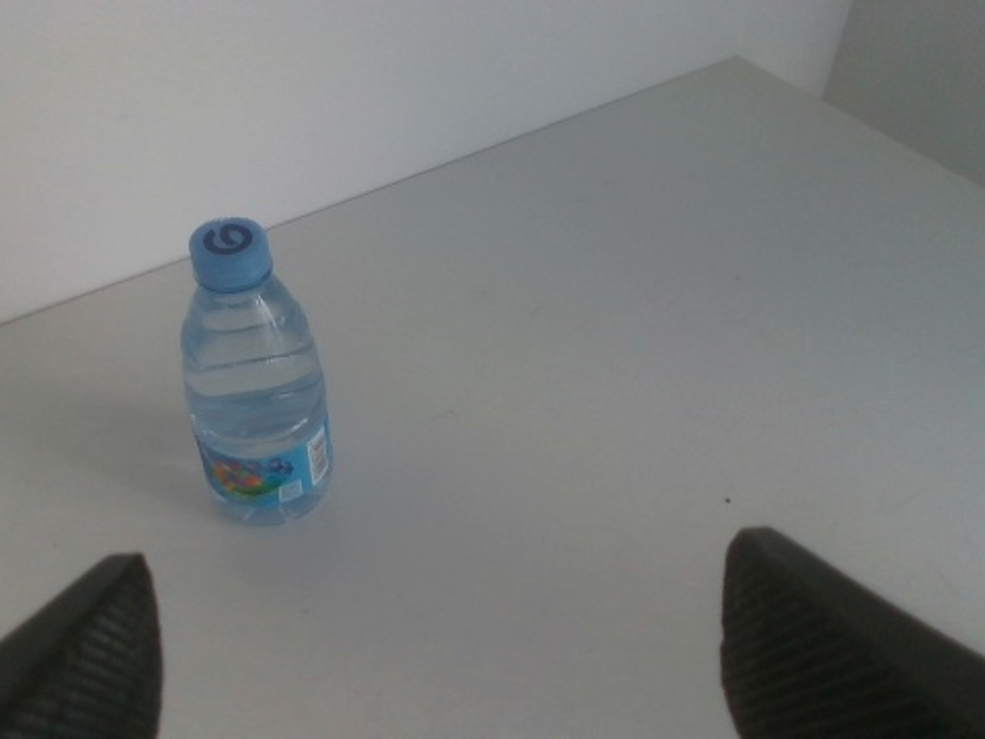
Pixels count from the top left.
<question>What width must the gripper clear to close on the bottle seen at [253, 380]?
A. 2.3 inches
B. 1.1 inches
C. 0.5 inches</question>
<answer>A</answer>
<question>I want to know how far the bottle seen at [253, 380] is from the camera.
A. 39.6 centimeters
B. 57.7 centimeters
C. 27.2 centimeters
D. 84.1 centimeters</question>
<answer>A</answer>
